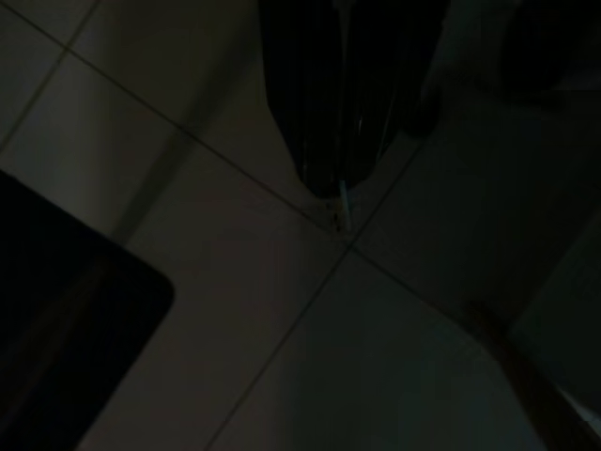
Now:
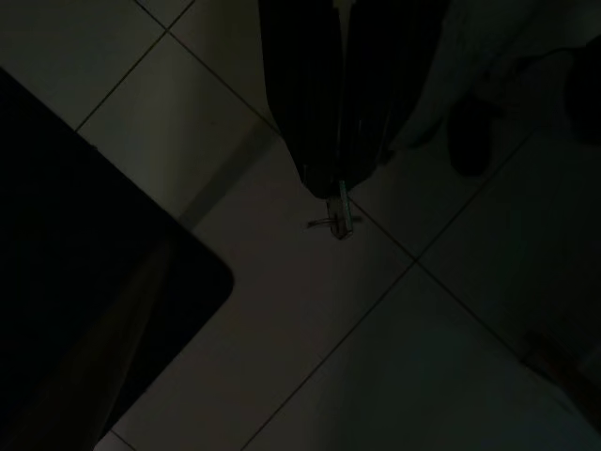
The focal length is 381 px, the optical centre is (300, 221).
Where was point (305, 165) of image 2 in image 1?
on the gripper
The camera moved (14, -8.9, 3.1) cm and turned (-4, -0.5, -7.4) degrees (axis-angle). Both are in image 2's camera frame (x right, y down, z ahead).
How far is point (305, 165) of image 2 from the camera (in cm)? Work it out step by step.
In image 1: it moves with the camera, so can't triangulate
Depth ≈ 8.5 cm
